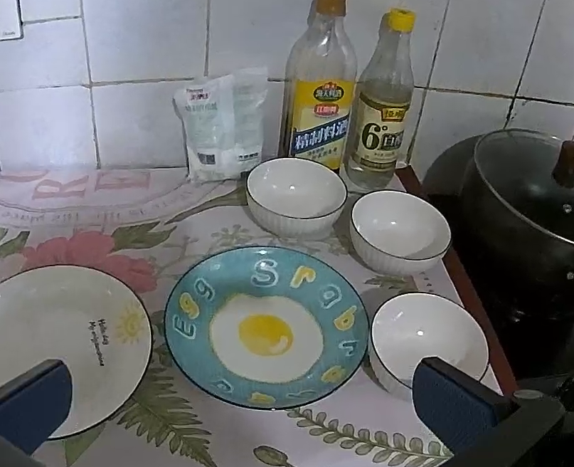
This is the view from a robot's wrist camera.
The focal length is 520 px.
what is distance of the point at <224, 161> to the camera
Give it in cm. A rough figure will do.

69 cm

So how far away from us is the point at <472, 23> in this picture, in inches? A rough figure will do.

26 in

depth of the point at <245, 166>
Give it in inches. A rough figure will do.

28 in

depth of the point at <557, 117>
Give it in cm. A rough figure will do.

79 cm

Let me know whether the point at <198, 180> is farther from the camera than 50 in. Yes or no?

No

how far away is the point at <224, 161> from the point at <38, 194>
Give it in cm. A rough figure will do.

26 cm

